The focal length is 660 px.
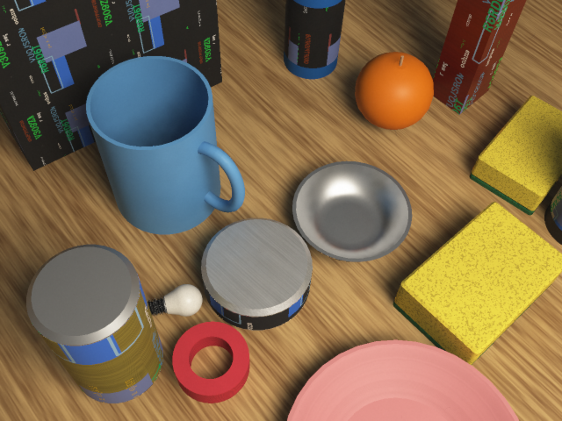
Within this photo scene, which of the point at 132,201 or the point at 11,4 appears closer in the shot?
the point at 11,4

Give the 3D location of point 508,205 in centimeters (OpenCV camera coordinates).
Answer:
(19.9, -0.4, 57.3)

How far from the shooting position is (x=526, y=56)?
674 mm

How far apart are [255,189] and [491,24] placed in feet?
0.784

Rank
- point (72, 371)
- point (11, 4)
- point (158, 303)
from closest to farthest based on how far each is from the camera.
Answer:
point (72, 371), point (11, 4), point (158, 303)

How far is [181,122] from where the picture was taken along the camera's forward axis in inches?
22.01

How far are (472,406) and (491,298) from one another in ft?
0.257

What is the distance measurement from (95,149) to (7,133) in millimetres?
84

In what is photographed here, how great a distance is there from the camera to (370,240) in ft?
1.791

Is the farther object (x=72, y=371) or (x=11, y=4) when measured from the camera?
(x=11, y=4)

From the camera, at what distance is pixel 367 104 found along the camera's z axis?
0.581 meters

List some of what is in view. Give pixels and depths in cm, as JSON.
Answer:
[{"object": "can", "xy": [256, 274], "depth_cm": 49.2}, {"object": "sponge", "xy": [523, 156], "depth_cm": 56.2}, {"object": "mug", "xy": [159, 117], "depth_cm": 55.6}]

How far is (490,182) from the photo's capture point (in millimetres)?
572

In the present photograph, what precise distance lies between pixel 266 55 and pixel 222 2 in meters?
0.093

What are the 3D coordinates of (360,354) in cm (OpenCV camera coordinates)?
(5.7, 10.4, 47.4)

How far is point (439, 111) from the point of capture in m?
0.630

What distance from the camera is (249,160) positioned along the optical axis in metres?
0.593

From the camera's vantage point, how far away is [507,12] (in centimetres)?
53.9
